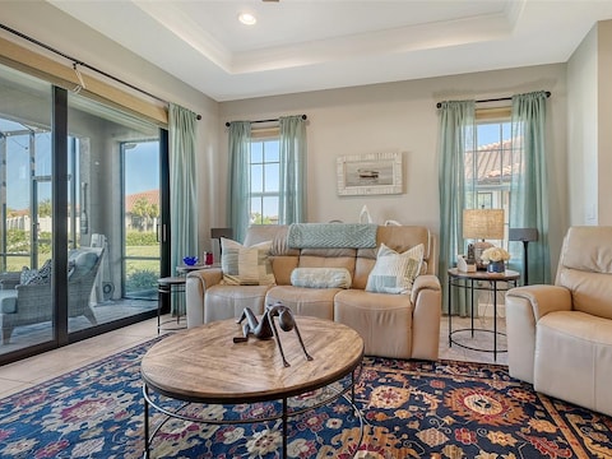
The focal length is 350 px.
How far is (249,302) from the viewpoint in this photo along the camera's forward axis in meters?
2.92

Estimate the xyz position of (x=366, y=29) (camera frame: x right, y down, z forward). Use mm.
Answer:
(590, -1897, 3262)

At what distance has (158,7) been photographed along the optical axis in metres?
2.95

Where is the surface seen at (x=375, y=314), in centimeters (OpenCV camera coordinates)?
(51, 61, 246)

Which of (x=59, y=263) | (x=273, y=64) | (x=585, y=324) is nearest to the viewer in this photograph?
(x=585, y=324)

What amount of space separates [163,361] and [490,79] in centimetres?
385

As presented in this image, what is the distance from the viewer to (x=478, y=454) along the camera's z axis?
1386mm

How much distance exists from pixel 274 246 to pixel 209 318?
890 millimetres

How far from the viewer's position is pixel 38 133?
296cm

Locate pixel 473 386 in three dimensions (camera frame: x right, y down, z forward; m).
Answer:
(1.01, 0.94, 1.98)

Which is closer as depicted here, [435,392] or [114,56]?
[435,392]

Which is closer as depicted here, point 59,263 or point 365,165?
point 59,263

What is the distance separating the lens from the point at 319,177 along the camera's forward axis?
4.23m

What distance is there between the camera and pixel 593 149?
2669 mm

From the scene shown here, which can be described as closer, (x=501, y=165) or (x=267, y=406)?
(x=267, y=406)

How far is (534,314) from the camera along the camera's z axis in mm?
1892

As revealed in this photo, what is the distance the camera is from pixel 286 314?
5.03 ft

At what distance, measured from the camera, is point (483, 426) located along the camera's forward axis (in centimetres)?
158

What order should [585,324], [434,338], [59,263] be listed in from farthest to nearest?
[59,263]
[434,338]
[585,324]

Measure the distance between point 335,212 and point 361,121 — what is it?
1103mm

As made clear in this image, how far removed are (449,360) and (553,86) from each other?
2945 mm

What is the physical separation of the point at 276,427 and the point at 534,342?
4.95ft

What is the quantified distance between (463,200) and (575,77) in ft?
4.98
